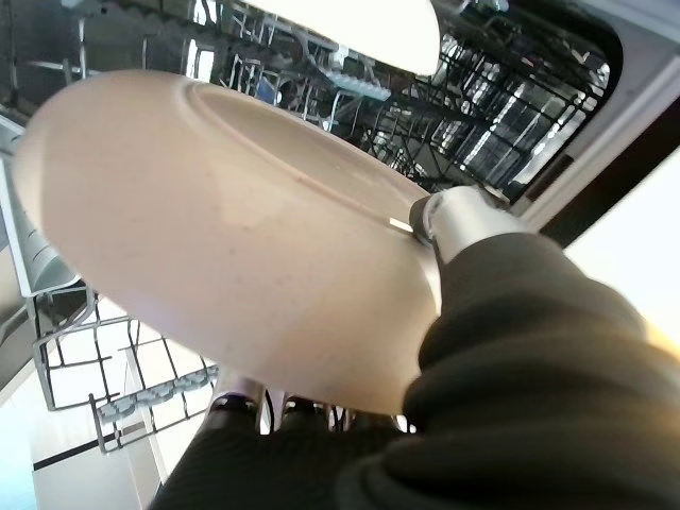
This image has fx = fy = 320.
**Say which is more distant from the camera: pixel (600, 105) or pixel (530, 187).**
Pixel (530, 187)

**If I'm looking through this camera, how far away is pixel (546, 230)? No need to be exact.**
237 millimeters

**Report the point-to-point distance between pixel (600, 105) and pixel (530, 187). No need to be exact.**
62 millimeters

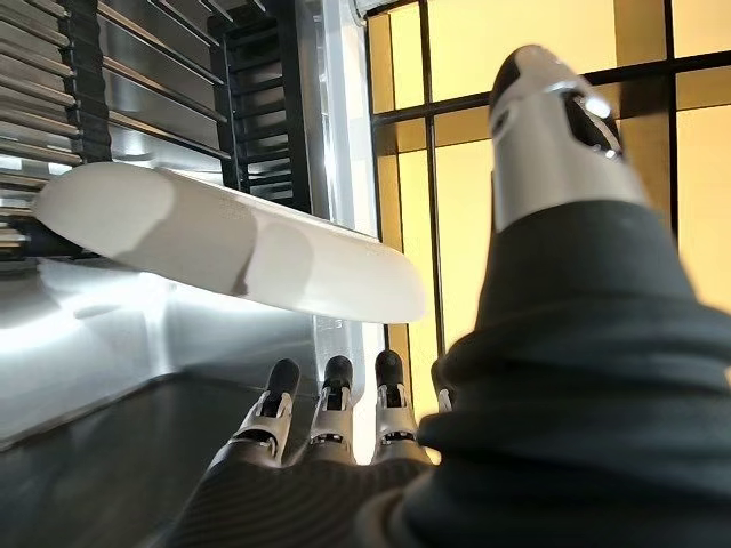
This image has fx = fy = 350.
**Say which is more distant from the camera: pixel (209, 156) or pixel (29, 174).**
Pixel (209, 156)

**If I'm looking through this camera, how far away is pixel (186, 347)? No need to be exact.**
380 millimeters

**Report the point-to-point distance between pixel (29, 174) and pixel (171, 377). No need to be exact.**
276 millimeters

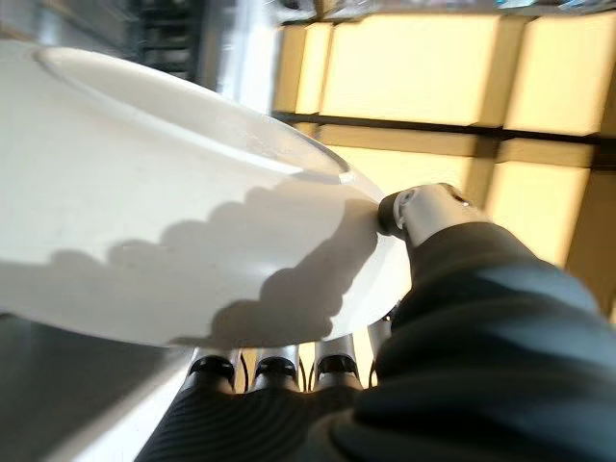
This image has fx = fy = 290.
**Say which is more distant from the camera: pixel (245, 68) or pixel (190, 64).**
Pixel (245, 68)

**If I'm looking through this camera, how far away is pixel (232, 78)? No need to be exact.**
304 millimeters

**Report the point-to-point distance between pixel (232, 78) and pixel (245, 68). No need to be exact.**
23 millimeters

